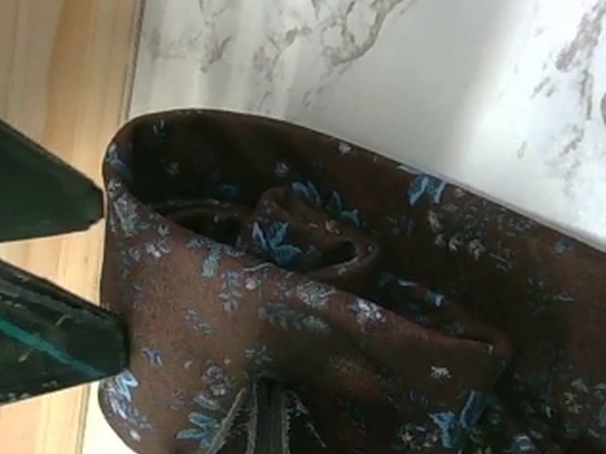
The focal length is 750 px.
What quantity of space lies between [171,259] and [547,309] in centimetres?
6.8

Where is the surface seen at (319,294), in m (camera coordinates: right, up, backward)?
(0.003, -0.012, -0.129)

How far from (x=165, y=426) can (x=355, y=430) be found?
44 millimetres

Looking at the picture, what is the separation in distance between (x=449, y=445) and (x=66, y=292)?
0.252 ft

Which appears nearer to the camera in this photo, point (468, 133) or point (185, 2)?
point (468, 133)

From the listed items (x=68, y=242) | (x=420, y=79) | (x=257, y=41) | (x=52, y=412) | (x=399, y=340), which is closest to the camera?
(x=399, y=340)

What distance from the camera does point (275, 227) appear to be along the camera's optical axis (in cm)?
15.6

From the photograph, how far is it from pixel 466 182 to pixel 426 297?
0.077 ft

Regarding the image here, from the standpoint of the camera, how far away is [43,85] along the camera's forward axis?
20.9 cm

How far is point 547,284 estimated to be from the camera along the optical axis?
0.426 feet

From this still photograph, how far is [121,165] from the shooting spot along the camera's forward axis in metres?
0.155

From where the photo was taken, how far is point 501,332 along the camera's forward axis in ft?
0.451

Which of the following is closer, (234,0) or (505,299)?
(505,299)

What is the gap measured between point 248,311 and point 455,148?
0.051 m

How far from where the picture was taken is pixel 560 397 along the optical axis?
131 mm

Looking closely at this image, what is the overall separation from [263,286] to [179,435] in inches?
1.74

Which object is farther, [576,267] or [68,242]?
[68,242]

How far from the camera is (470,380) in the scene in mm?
125

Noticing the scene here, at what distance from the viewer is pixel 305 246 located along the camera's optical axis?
15.3 centimetres

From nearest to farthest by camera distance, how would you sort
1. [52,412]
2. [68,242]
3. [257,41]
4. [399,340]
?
[399,340]
[257,41]
[68,242]
[52,412]

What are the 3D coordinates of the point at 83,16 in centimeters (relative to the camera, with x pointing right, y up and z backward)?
(-5.9, 5.7, -20.7)

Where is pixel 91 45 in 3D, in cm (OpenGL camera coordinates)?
(-5.9, 5.0, -21.3)

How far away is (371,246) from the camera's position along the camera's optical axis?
0.497 ft
